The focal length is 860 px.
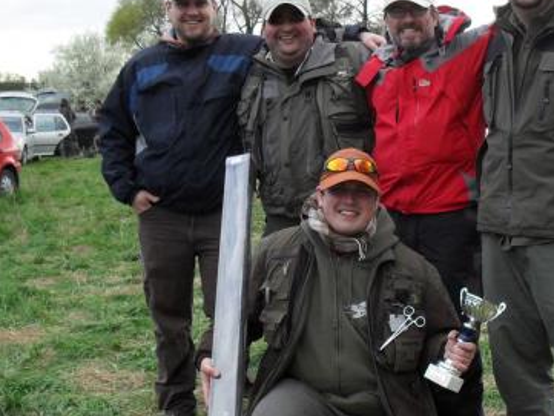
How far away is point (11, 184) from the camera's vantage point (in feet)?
52.4

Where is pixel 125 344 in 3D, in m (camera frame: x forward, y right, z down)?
(6.32, -1.10, 0.99)

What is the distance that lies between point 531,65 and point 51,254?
25.9ft

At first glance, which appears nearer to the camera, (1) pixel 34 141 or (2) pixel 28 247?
(2) pixel 28 247

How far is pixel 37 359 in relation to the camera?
6.02 m

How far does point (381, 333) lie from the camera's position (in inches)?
136

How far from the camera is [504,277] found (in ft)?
11.6

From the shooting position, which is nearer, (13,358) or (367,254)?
(367,254)

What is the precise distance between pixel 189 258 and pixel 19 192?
1208 centimetres

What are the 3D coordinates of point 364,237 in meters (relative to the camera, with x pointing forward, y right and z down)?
(3.46, 0.35, 0.12)

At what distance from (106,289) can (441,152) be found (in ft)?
17.5

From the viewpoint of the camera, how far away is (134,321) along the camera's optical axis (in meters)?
6.90

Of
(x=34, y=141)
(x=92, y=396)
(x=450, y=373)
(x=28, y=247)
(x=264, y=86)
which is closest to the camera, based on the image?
(x=450, y=373)

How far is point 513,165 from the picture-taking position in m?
3.40

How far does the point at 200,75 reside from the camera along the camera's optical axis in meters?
4.27

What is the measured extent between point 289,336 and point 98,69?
62.3 metres

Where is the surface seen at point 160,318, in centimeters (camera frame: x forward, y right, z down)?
(453, -61, 58)

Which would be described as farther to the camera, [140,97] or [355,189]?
[140,97]

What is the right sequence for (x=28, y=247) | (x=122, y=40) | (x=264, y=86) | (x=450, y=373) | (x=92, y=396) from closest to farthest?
(x=450, y=373)
(x=264, y=86)
(x=92, y=396)
(x=28, y=247)
(x=122, y=40)

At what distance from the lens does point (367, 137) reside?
13.2ft

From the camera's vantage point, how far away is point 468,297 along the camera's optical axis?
3.10 meters

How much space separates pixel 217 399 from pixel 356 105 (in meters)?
1.49

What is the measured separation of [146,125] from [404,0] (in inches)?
58.9
